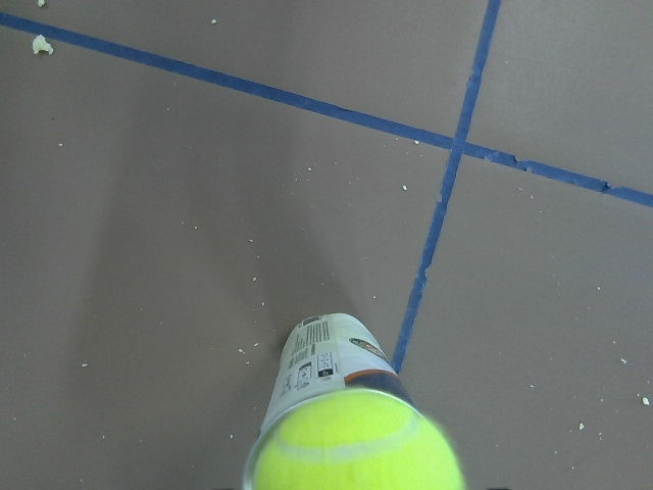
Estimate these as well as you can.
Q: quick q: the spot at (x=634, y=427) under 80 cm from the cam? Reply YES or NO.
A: YES
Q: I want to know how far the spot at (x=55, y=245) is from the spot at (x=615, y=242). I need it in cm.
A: It's about 45.3 cm.
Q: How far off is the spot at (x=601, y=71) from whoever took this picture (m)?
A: I'd estimate 0.383 m.
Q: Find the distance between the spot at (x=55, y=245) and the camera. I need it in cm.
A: I'd say 37.7 cm.
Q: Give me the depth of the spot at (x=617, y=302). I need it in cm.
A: Somewhere near 38.8 cm.
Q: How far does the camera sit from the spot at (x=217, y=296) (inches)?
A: Roughly 15.0 in.
